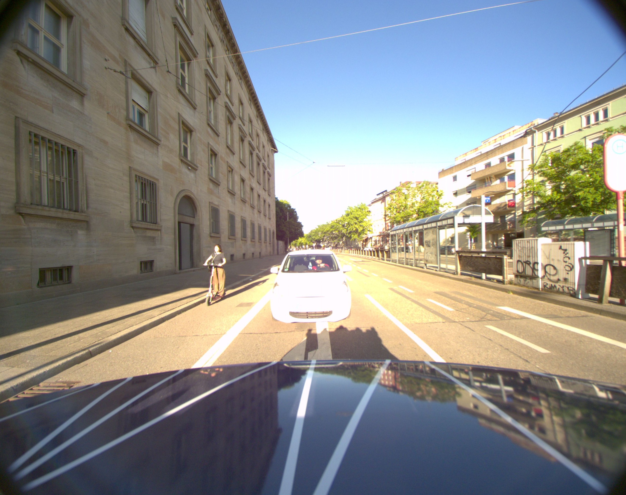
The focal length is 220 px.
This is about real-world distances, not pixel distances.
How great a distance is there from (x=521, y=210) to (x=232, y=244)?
36.8 metres

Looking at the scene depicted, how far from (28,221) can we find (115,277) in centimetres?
304

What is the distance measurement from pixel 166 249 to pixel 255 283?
16.0ft

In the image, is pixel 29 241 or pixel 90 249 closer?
pixel 29 241

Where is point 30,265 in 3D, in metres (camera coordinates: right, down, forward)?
(-7.42, 0.41, 5.75)

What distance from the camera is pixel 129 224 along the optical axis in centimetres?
877

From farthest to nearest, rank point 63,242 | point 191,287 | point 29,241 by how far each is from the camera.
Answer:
1. point 191,287
2. point 63,242
3. point 29,241

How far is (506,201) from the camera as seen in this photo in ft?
98.1

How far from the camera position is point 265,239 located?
3233 cm

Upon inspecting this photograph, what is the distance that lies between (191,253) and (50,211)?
752 cm

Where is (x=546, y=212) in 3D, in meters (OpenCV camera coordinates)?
(28.52, -4.59, 26.98)

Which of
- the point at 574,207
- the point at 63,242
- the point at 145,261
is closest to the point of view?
the point at 63,242

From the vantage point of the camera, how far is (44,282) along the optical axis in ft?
20.2

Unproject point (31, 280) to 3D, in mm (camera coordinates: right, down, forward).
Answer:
(-7405, 799, 5752)

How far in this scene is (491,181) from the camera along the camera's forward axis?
3516cm

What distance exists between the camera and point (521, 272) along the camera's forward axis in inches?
257

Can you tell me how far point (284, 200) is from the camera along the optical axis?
61.8 m

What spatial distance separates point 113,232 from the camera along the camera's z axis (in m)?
8.14

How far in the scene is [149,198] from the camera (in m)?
10.1

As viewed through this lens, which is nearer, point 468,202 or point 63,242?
point 63,242

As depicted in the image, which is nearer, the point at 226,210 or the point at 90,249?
the point at 90,249

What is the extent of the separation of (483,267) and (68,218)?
13647mm

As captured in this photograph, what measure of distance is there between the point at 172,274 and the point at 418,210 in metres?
41.0
